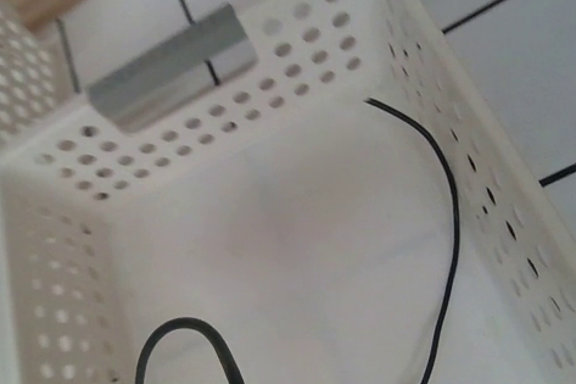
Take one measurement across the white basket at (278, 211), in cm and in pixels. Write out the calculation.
Physical size: about 22.6 cm
Opposite edges: (6, 241), (571, 241)
Apparent size = 571 - 6 = 565 px
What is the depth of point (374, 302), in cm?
23.2
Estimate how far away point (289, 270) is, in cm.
25.2
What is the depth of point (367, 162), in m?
0.252
